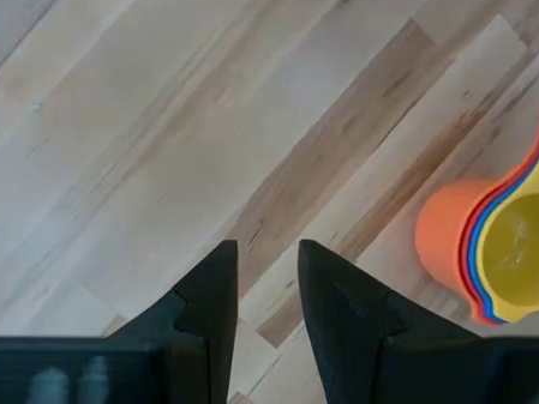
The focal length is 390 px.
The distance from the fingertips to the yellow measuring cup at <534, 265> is 22.7 cm.
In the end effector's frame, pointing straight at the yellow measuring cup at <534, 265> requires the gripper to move down.
